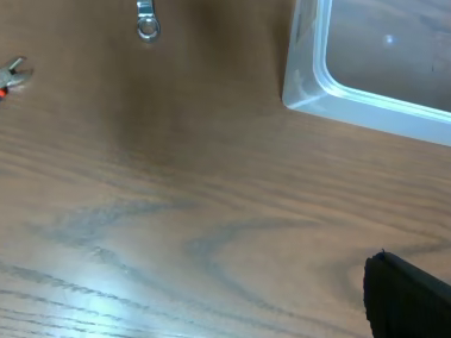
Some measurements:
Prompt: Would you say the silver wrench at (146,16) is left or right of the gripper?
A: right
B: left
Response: B

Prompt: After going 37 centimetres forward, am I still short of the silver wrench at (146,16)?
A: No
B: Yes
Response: A

